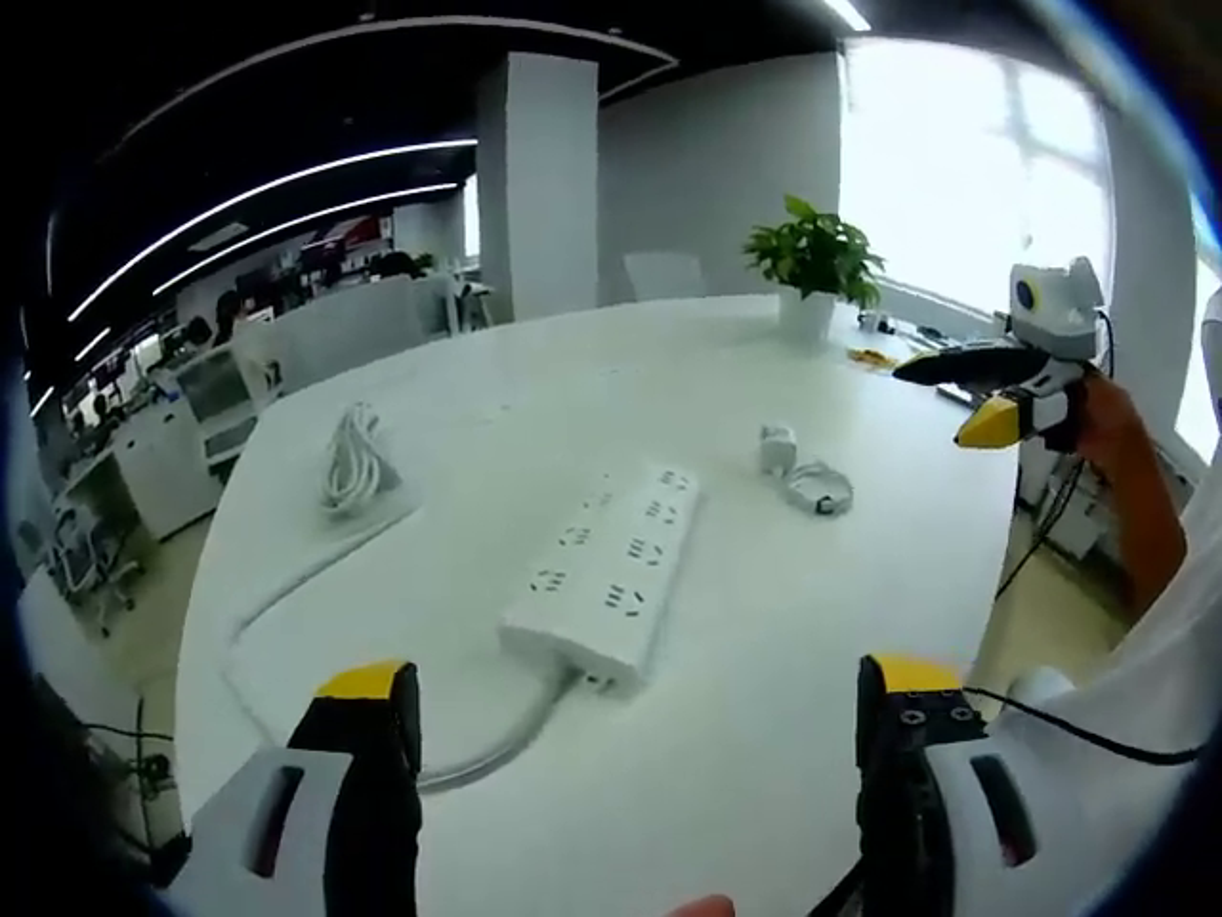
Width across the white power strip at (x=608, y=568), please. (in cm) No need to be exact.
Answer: 9 cm.
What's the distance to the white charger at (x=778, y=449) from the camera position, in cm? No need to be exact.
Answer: 38 cm.
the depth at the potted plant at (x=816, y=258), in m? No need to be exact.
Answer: 0.75 m.
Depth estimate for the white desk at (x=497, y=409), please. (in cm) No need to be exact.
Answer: 54 cm.
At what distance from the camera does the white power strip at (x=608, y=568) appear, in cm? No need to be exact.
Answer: 25 cm.
